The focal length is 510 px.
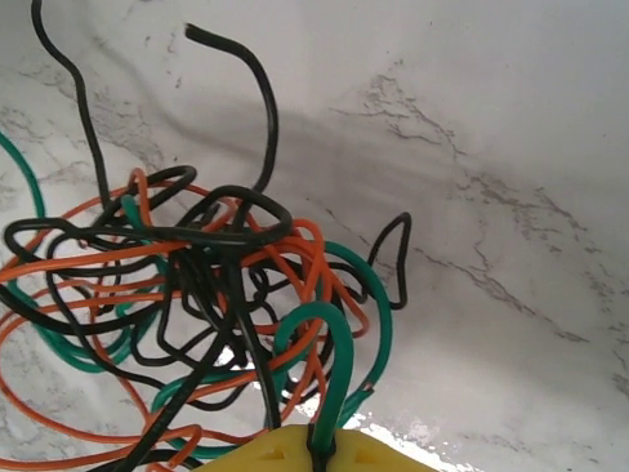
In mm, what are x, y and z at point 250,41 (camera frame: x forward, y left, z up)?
(155, 19, 58)

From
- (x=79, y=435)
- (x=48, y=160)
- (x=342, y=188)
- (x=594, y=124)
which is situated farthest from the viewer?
(x=48, y=160)

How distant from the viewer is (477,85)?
13.0 cm

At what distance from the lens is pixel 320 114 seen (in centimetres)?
14.7

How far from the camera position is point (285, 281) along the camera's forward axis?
149 mm

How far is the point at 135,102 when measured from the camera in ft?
0.566

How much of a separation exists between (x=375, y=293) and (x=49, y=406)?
0.146m

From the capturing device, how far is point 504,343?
129 millimetres

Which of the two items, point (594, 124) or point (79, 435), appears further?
point (79, 435)

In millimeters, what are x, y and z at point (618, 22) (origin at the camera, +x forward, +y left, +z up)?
(118, -69, 49)

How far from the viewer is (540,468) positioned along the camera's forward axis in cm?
12.6

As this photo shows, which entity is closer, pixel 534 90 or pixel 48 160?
pixel 534 90

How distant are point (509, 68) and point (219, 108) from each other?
0.276 ft

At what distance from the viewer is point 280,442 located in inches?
3.21

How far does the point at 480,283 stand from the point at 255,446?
76mm

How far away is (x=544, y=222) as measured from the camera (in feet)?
0.409

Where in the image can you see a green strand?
(338, 381)
